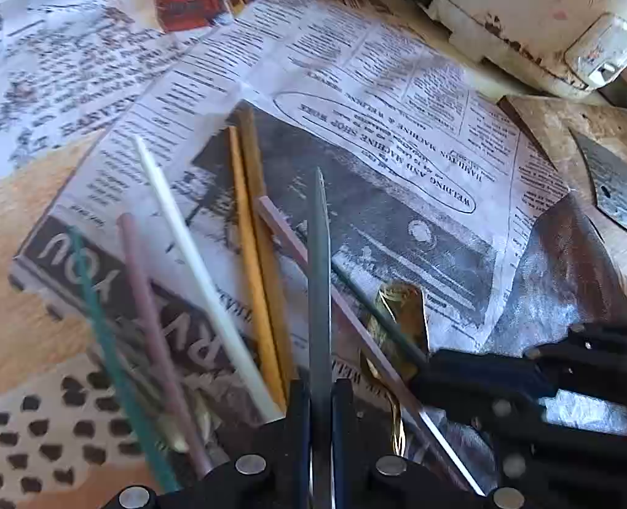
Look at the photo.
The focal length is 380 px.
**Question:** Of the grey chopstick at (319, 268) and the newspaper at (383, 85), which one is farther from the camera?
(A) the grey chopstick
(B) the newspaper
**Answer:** (B)

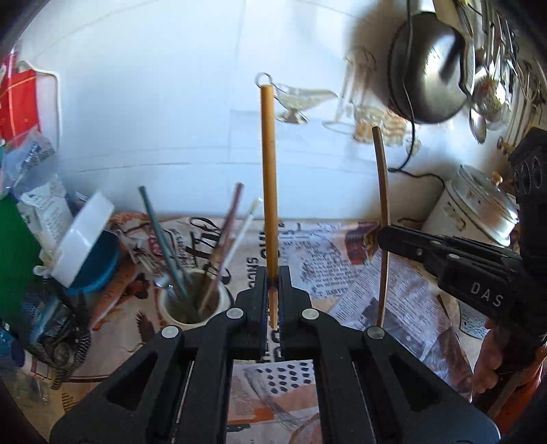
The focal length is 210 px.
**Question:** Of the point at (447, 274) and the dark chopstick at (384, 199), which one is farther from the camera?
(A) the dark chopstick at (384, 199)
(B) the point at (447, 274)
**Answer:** (A)

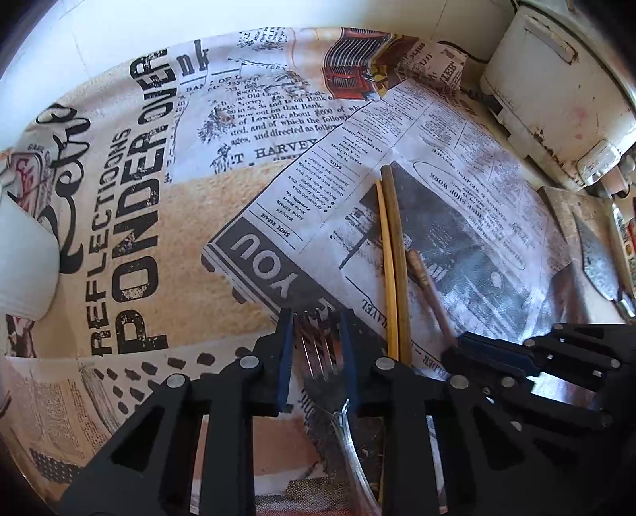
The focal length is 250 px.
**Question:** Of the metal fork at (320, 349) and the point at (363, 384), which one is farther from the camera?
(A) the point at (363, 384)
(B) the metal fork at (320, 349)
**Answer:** (B)

